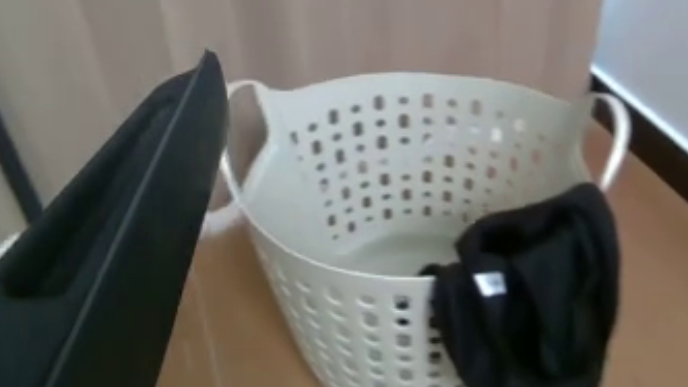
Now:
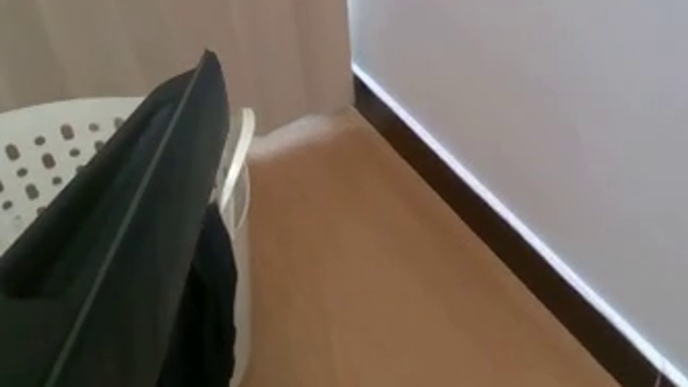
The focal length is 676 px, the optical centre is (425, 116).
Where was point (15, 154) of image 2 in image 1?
[335, 119]
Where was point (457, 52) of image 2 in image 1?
out of view
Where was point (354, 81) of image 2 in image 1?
[591, 79]
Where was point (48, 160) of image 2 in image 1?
[358, 128]
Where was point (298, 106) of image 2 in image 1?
hidden
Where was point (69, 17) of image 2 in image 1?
out of view
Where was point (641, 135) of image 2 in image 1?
out of view
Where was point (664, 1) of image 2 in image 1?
out of view
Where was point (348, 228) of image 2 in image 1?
hidden
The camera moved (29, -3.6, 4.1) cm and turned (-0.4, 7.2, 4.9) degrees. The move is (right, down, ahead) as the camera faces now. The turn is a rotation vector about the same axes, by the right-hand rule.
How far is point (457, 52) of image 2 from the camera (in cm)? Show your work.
Match in image 1: out of view, so can't triangulate
Depth by eye ≈ 97.4 cm
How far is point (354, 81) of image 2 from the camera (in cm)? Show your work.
Match in image 1: (591, 79)
Lens distortion: small
Without the rotation = (591, 79) rotated by (0.4, -7.2, -4.9) degrees = (499, 65)
Shift in x = 499 − 354 = 145 px
Pixels from centre = 499 − 425 = 74 px
Depth = (focal length × move right − pixels from centre × move ahead) ÷ shift = (676 × 29 − 74 × 4.1) ÷ 145 = (19604 − 303.4) ÷ 145 = 19300.6 ÷ 145 = 133.1 cm
